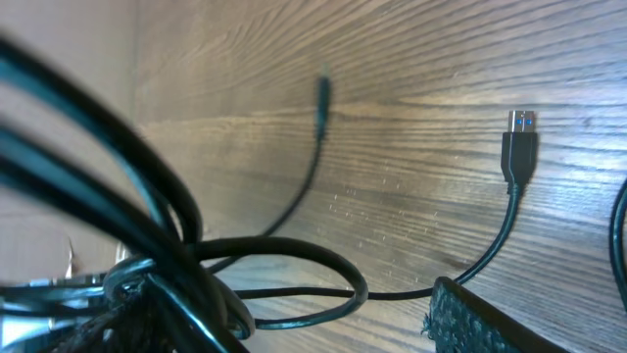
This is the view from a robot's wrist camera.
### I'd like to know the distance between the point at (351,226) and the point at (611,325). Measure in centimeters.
16.8 centimeters

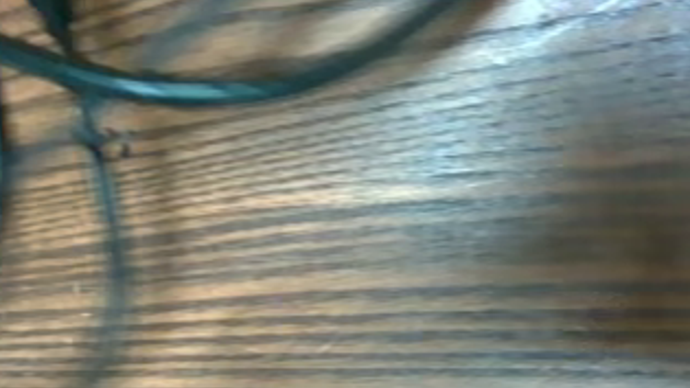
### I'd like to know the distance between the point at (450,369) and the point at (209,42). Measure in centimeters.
8.1 centimeters

